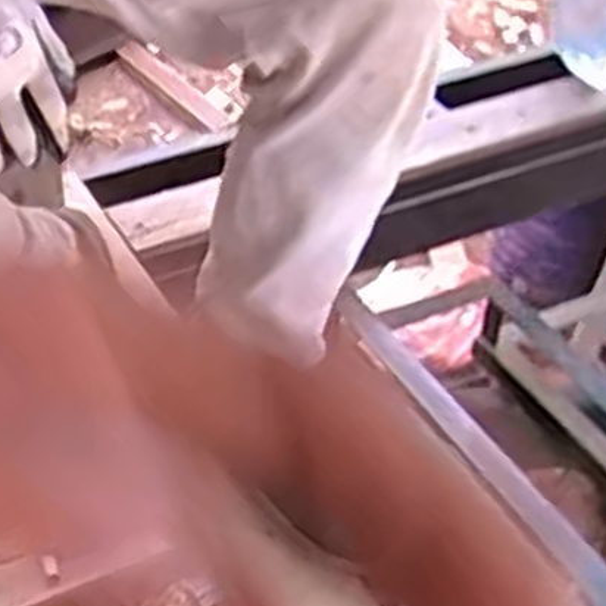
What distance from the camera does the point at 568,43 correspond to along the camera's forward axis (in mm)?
1609

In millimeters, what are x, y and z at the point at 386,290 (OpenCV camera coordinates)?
(156, -25, 2151)

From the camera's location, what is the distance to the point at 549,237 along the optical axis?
1.930m

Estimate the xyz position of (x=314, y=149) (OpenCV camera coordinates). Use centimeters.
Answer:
(0.7, -11.4, 81.0)

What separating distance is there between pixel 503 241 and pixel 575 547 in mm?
858

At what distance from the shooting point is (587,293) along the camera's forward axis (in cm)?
192.5

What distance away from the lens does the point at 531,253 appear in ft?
6.382

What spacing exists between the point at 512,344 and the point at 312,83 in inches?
49.41

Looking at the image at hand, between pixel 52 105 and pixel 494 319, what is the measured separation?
1.367m

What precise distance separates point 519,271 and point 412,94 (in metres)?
1.241

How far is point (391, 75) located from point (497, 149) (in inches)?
38.89

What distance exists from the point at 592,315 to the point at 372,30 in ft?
4.004

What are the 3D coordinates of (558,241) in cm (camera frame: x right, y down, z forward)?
(42.5, -10.5, 192.1)

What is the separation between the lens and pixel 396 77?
30.18 inches

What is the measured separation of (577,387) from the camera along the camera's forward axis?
1843 millimetres

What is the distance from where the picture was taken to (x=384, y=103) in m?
0.779

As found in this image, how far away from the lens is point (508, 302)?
1.924 metres

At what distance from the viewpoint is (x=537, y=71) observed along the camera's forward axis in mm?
1706
